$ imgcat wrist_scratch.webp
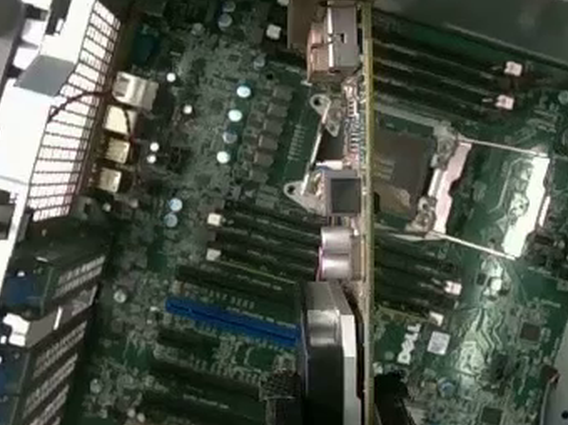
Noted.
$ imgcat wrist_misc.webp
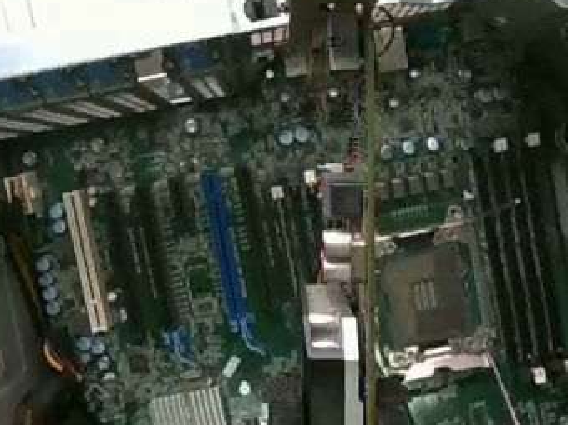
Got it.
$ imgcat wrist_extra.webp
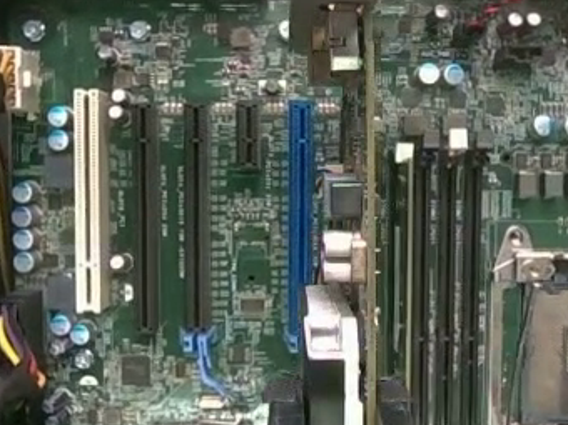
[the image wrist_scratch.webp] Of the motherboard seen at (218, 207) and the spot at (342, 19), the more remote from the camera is the motherboard seen at (218, 207).
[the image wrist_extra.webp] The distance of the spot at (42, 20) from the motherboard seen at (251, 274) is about five inches.
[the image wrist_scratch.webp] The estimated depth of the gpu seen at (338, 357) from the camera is five inches.
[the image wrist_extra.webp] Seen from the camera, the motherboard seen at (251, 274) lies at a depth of ten inches.
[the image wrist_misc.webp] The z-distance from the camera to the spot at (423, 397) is sixteen inches.
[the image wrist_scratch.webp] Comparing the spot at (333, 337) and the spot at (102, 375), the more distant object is the spot at (102, 375).
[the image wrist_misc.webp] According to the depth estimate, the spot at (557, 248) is sixteen inches from the camera.
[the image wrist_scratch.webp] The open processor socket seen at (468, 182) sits sixteen inches from the camera.
